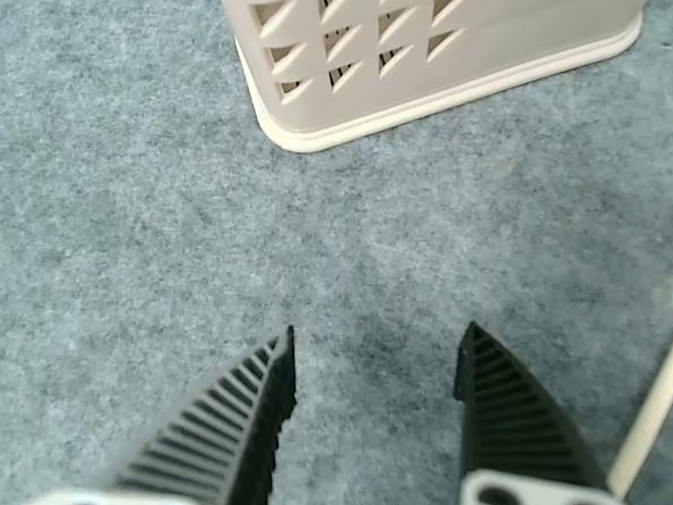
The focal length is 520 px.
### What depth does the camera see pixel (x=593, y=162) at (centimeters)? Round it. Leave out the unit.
17

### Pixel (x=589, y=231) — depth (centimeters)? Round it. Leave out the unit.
16

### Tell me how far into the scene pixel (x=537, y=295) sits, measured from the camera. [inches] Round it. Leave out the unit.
6

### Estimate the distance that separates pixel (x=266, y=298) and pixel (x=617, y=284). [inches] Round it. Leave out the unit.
4

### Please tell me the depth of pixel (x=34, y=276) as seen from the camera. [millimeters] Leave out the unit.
169

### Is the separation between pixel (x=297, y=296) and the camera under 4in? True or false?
false

